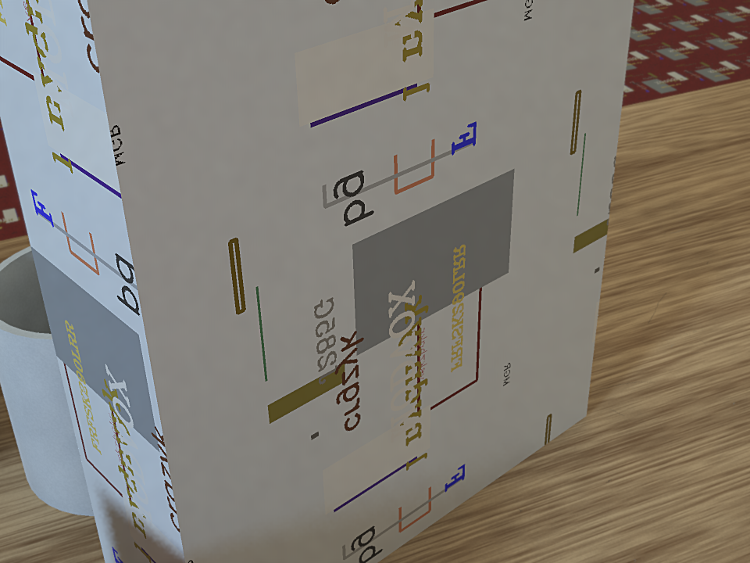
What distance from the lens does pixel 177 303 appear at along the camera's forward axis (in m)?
0.242

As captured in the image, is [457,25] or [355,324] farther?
[355,324]

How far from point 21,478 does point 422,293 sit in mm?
180

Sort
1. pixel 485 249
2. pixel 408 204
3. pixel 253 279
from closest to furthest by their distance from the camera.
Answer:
pixel 253 279, pixel 408 204, pixel 485 249

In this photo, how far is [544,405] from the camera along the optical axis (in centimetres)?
38.0

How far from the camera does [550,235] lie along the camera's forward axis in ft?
1.107

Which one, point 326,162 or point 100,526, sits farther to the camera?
point 100,526

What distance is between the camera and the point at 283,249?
0.258 metres

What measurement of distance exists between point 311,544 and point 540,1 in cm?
17.3

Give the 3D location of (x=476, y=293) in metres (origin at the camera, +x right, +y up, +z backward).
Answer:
(0.031, -0.004, -0.322)

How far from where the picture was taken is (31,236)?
0.274 m

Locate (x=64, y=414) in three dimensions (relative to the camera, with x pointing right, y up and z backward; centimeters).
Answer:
(-10.2, -4.4, -34.3)

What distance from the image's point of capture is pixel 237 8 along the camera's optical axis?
221mm

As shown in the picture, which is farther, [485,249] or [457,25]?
[485,249]

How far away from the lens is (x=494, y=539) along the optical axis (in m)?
0.355

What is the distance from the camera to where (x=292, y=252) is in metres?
0.261

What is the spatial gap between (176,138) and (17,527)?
20.1 cm

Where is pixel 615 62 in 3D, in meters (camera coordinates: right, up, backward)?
(0.075, 0.068, -0.323)

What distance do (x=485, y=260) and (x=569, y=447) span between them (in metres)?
0.108

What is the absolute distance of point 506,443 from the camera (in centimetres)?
37.3

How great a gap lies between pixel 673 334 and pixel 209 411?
10.02 inches

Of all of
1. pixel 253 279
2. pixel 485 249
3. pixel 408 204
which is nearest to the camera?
pixel 253 279
